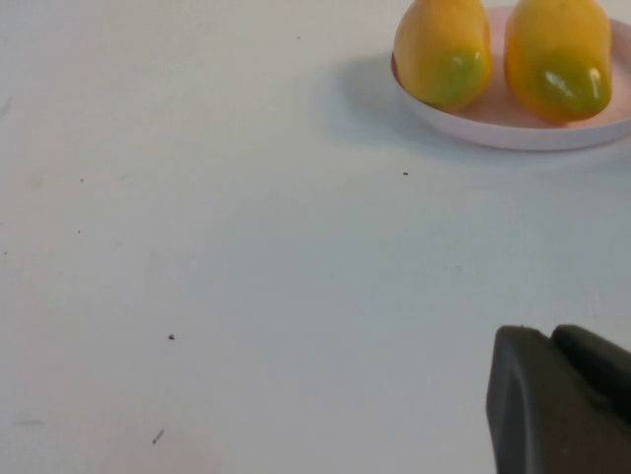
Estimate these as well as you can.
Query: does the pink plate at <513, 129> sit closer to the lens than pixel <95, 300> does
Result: no
